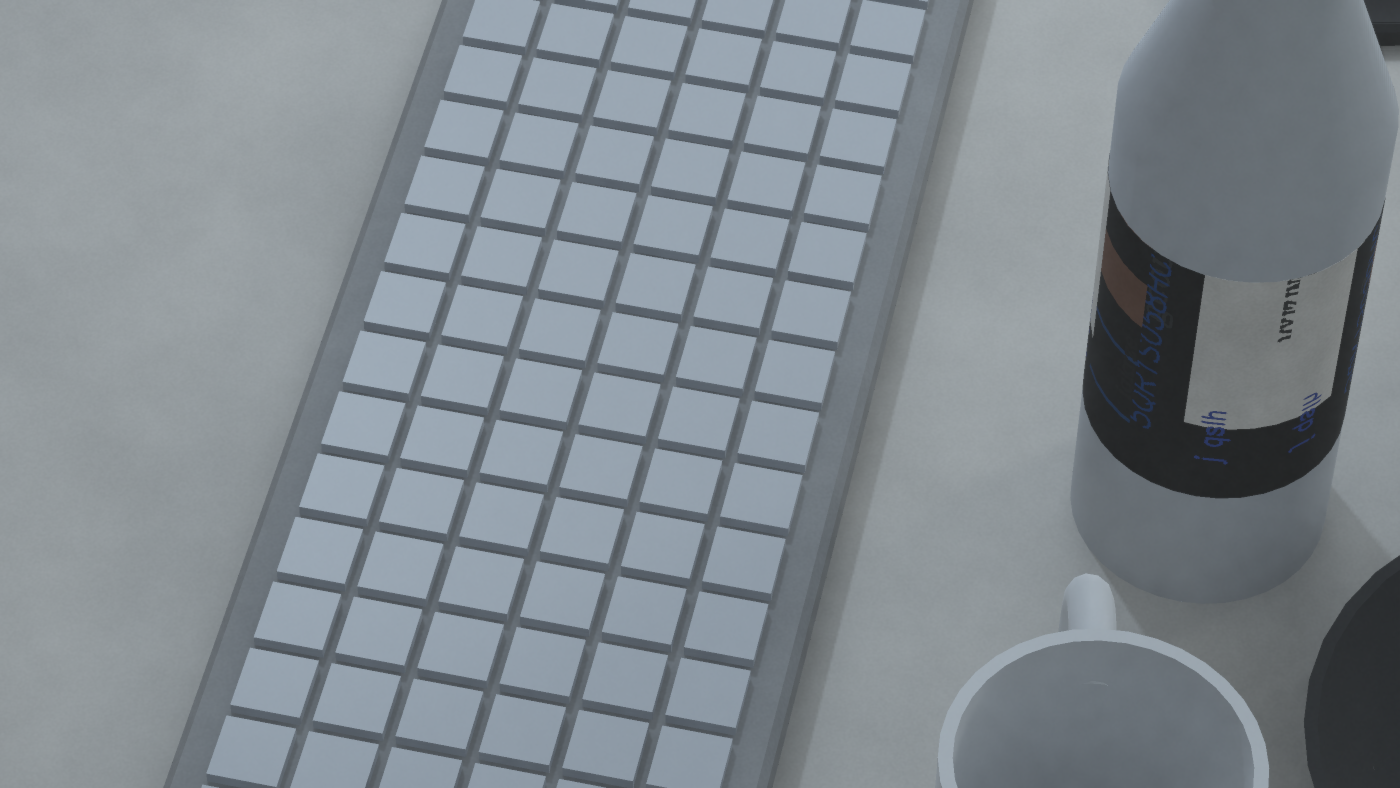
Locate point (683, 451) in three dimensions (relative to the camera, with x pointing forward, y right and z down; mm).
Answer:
(1101, -4, 13)

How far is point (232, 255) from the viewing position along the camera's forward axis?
3.792 ft

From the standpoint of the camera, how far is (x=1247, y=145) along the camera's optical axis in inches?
38.48

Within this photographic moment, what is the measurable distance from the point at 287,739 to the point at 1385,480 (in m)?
0.27

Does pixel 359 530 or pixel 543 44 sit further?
pixel 543 44

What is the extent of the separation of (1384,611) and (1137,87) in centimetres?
14.5

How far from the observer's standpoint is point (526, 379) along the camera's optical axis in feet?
3.64

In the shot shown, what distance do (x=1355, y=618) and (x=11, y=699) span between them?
304mm

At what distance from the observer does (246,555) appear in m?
1.08

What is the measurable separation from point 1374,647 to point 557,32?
0.877ft

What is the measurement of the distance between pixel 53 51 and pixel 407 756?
24.9 cm

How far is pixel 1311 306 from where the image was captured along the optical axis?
101.3cm

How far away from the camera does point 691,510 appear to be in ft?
3.56

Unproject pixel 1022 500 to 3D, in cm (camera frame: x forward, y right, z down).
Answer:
(111.1, 7.6, 2.5)

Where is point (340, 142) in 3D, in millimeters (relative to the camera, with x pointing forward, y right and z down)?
(1179, -90, -63)

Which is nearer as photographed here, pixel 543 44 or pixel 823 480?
pixel 823 480

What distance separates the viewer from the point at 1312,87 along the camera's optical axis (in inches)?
38.23

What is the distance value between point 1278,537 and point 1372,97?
134 mm

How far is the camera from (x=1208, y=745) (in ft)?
3.20

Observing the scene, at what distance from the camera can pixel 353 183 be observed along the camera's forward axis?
117.1cm

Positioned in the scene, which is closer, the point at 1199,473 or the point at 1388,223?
the point at 1199,473
